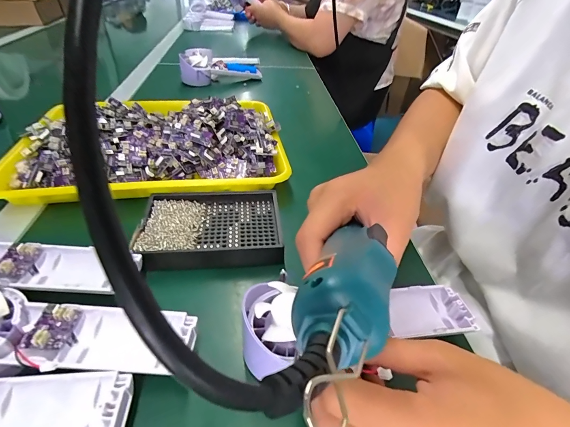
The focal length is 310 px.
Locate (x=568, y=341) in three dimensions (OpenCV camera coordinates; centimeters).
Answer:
(21.6, 9.7, 23.4)

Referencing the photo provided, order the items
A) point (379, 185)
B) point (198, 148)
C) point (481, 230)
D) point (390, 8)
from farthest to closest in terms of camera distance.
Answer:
point (390, 8) → point (198, 148) → point (481, 230) → point (379, 185)

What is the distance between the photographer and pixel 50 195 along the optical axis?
1.057 ft

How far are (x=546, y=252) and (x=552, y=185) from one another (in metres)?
0.055

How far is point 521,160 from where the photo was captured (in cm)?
25.8

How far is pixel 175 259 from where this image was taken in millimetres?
278

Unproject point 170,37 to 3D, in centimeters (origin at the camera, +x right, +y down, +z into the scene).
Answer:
(-34.1, -52.3, 91.8)

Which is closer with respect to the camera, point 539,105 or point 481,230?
point 539,105

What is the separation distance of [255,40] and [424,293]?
1052 millimetres

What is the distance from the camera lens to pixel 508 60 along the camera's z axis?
0.253m

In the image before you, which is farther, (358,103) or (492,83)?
(358,103)

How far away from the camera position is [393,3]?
2.888ft

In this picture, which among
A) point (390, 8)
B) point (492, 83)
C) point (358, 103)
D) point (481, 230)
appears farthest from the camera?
point (358, 103)

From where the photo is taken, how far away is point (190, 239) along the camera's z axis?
0.974 feet

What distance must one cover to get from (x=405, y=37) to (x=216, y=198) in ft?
4.612

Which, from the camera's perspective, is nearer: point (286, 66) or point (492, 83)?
point (492, 83)

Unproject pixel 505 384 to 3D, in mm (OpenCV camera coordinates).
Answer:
(116, 90, 163)

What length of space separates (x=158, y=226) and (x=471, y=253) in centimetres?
31.7

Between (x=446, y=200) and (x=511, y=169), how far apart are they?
0.066m

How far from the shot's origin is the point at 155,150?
1.304 feet

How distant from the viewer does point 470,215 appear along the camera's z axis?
12.06 inches

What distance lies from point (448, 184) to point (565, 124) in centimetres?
10.5

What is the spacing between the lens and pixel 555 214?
9.58 inches
